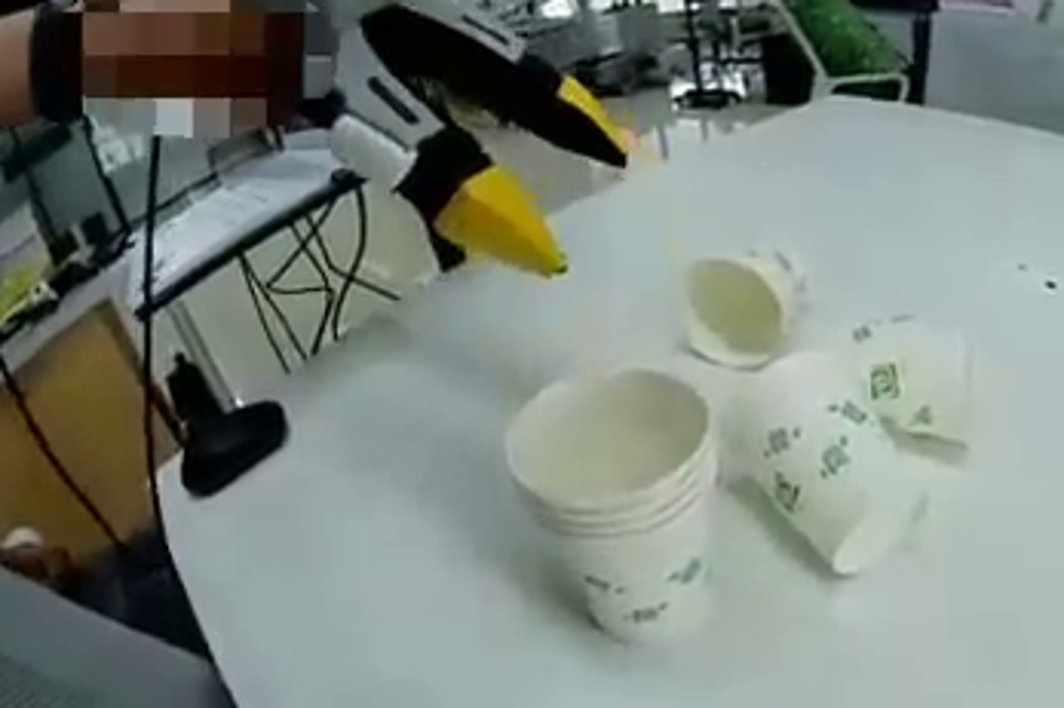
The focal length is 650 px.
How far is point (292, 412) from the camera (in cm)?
47.2
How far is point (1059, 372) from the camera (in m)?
0.357
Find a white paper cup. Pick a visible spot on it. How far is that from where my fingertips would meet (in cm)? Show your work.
Where the fingertips would meet: pixel (681, 702), depth ≈ 12.8 cm
White paper cup: pixel (814, 449), depth ≈ 26.6 cm
Forward = object depth − fingertip depth = 26.6 − 12.8 = 13.8 cm
Right of the fingertips ≈ 6.8 cm
Down from the fingertips ≈ -5.1 cm
Distance = √(forward² + right² + down²) = √(13.8² + 6.8² + (-5.1)²) = 16.2 cm
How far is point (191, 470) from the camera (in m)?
0.408
